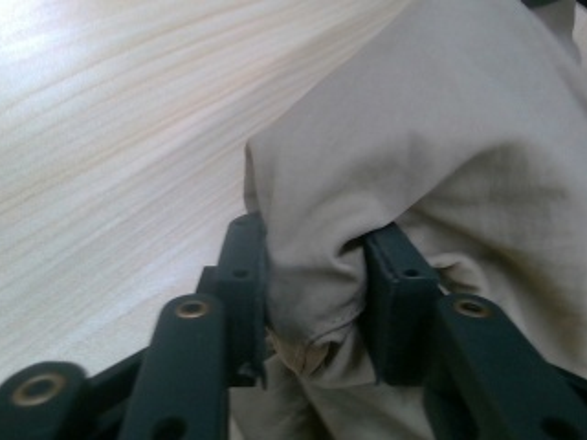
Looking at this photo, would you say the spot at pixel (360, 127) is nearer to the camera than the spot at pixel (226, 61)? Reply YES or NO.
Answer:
YES
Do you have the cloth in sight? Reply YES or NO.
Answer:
YES
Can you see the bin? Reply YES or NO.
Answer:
NO
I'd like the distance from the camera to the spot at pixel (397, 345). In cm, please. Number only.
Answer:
7.9
